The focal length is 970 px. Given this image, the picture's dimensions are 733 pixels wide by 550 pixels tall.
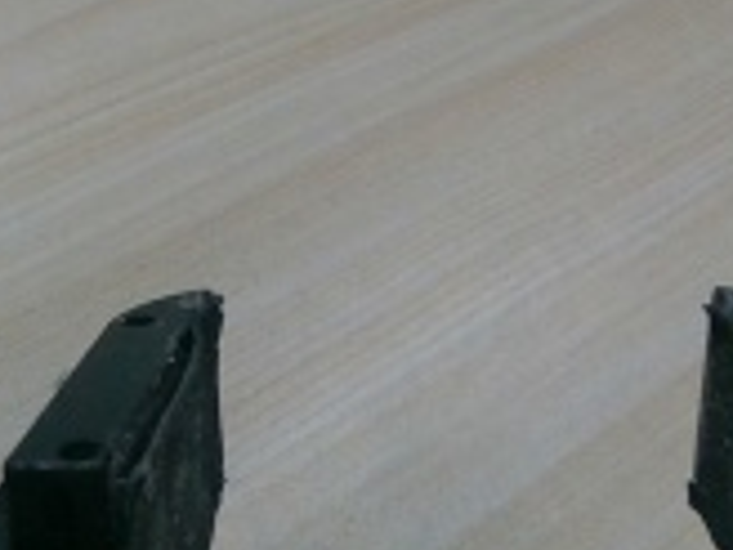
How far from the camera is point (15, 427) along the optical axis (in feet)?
0.531

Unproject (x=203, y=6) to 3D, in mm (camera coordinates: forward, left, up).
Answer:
(221, 37, 61)

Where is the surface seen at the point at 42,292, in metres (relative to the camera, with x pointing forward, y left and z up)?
(0.176, 0.058, -0.003)

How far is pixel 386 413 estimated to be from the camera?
0.566 ft

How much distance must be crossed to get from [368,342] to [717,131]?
0.336 feet

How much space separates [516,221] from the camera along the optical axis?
0.200m

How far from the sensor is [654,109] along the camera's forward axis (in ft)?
0.735

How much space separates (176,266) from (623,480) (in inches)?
3.57

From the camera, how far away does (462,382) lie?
178mm

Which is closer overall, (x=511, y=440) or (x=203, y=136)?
(x=511, y=440)

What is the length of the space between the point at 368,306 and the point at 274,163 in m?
0.038

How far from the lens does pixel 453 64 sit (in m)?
0.223

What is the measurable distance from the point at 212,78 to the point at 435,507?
0.341 feet

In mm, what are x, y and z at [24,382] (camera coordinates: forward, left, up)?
(166, 58, -18)

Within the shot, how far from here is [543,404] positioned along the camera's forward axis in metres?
0.177

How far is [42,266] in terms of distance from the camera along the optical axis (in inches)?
7.06

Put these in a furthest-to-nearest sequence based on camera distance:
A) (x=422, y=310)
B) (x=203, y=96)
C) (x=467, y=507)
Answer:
(x=203, y=96), (x=422, y=310), (x=467, y=507)

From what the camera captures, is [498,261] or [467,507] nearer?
[467,507]

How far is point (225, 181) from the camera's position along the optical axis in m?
0.196

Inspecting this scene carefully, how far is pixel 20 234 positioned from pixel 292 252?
0.051 metres

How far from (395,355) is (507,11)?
0.101 m

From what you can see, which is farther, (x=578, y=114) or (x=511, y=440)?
(x=578, y=114)

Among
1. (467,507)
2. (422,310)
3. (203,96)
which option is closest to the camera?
(467,507)
